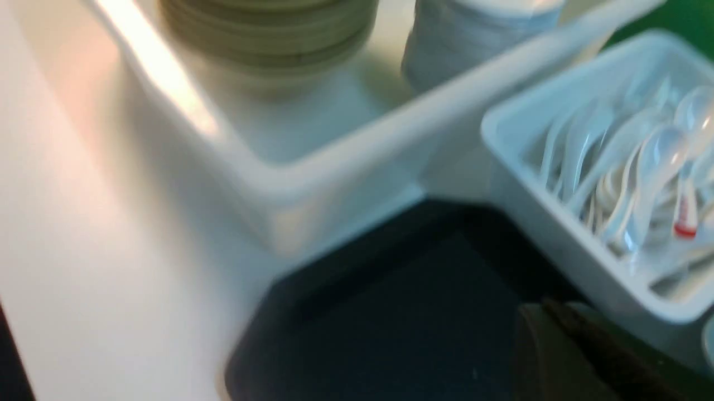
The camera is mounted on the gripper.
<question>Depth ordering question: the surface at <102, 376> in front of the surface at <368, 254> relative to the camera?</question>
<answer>yes</answer>
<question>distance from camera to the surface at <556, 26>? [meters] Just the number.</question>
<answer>0.445</answer>
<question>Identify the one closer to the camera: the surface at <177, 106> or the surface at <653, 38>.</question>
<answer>surface at <177, 106></answer>
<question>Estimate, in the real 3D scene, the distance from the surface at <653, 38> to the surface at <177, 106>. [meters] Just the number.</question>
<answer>0.480</answer>
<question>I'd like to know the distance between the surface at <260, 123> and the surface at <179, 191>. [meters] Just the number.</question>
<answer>0.112</answer>
